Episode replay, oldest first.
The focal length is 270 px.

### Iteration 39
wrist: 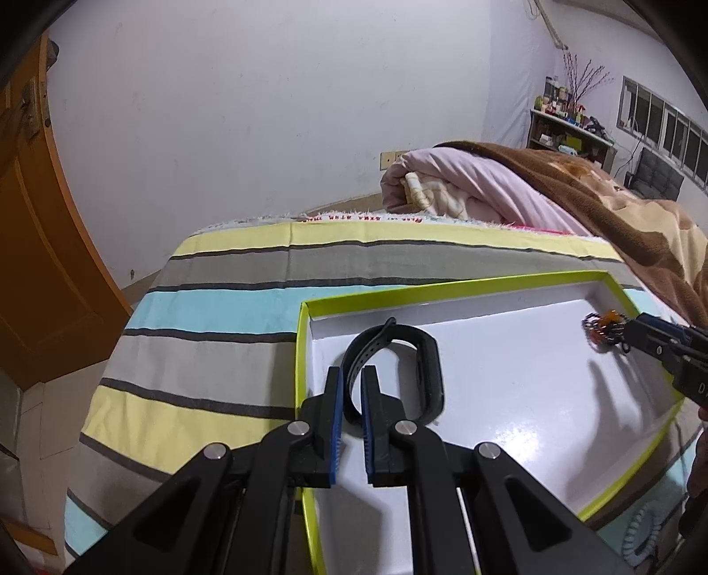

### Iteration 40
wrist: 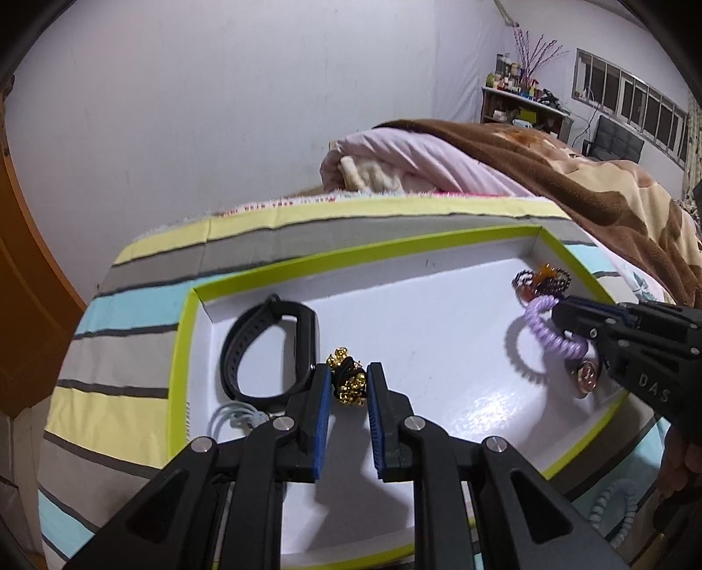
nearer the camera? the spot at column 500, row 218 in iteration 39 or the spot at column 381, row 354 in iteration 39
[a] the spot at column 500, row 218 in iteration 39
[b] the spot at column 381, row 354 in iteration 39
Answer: [b] the spot at column 381, row 354 in iteration 39
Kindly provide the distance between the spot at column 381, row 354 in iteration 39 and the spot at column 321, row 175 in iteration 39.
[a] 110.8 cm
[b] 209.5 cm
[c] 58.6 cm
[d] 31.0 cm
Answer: [a] 110.8 cm
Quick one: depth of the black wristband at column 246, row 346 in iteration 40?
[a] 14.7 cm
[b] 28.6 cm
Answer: [a] 14.7 cm
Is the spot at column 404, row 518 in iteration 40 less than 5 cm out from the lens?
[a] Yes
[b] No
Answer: [b] No
